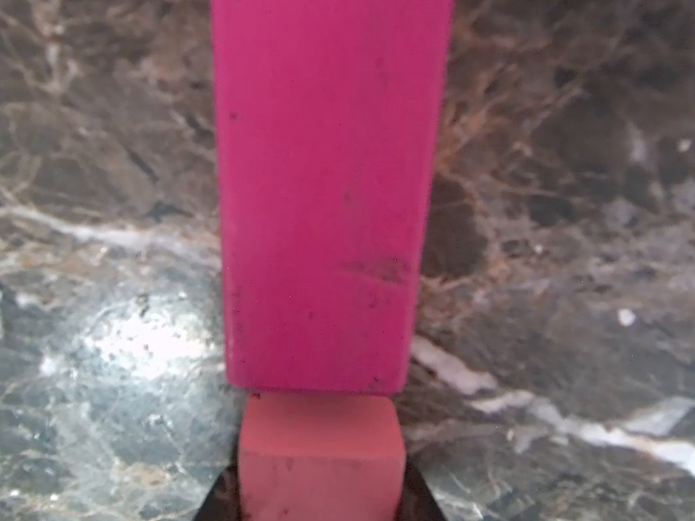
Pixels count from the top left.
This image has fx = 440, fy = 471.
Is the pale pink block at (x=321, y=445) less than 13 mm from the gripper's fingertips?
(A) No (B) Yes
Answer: (A)
